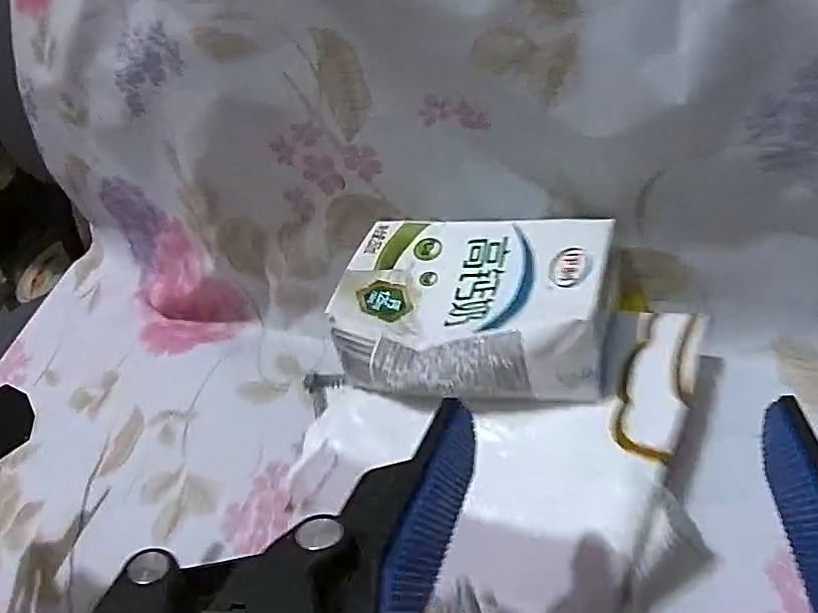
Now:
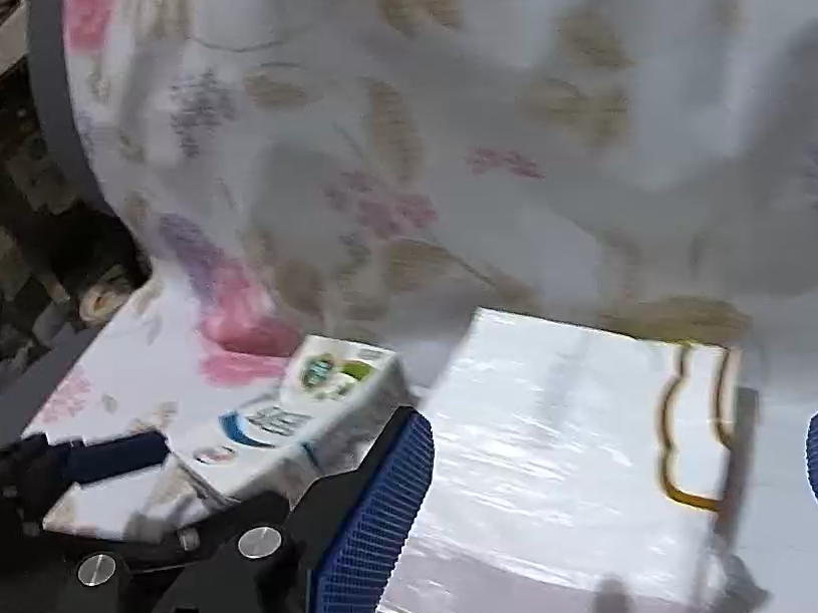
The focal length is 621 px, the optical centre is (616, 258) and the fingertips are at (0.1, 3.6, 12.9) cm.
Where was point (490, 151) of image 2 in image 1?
[439, 101]
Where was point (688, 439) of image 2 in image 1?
[645, 396]
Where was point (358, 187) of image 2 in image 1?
[305, 139]
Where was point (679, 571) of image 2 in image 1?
[626, 521]
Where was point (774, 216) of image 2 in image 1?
[720, 166]
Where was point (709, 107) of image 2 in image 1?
[659, 56]
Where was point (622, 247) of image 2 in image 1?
[567, 198]
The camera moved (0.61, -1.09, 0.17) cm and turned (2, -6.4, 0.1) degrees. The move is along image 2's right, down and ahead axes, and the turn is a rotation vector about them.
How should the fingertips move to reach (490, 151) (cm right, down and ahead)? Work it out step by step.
In image 1: (439, 101)
Lens distortion: too large to triangulate
Depth ≈ 22.7 cm
Right of the camera = (x - centre x) × depth / focal length = (490 - 616) × 22.7 / 621 = -4.6 cm
Down from the camera = (y - centre y) × depth / focal length = (151 - 258) × 22.7 / 621 = -3.9 cm
From the fingertips = (right, down, depth) - fingertips = (-4.6, -3.9, 22.7) - (0.1, 3.6, 12.9) = (-4.7, -7.5, 9.8) cm
Between the fingers? no
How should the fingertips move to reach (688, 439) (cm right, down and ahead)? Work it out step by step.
In image 1: (645, 396)
Lens distortion: too large to triangulate
Depth ≈ 21.5 cm
Right of the camera ≈ 2.6 cm
Down from the camera ≈ 6.5 cm
From the fingertips = (right, down, depth) - fingertips = (2.6, 6.5, 21.5) - (0.1, 3.6, 12.9) = (2.5, 2.9, 8.6) cm
Between the fingers? no
